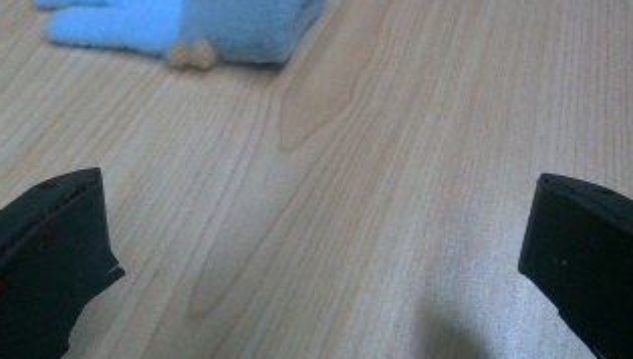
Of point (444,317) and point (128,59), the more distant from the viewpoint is point (128,59).
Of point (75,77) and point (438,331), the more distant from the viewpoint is point (75,77).
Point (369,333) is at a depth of 110mm.
